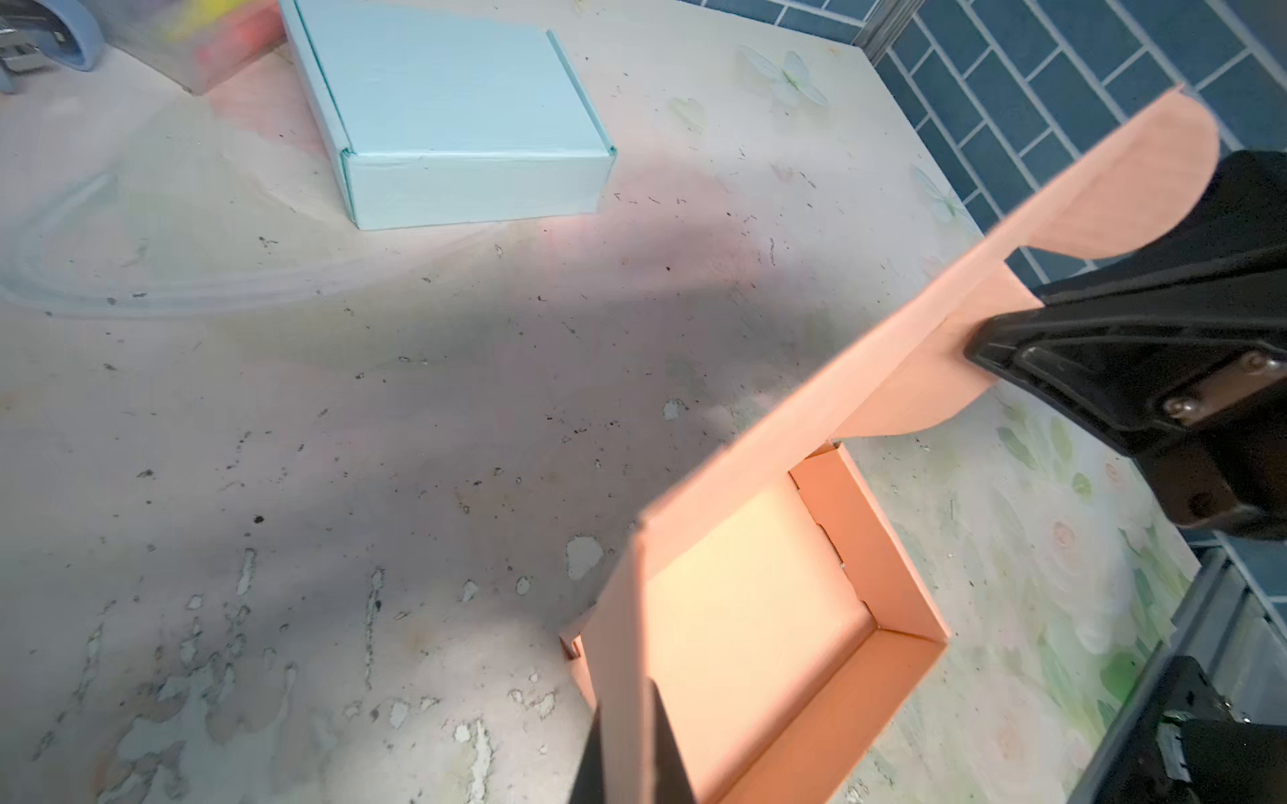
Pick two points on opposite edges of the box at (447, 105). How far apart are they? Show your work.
True size ≈ 15.6 cm
Edge pixels: (314, 115), (587, 95)
Apparent size = √((587 - 314)² + (115 - 95)²) = 274 px
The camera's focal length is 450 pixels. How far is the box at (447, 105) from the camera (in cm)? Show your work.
Distance = focal length × true size / apparent size = 450 × 15.6 / 274 = 25.6 cm
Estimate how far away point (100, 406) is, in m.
0.176
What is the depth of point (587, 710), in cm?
20.2
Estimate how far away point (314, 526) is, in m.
0.189
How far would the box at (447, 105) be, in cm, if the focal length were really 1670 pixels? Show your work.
Distance = focal length × true size / apparent size = 1670 × 15.6 / 274 = 95.1 cm
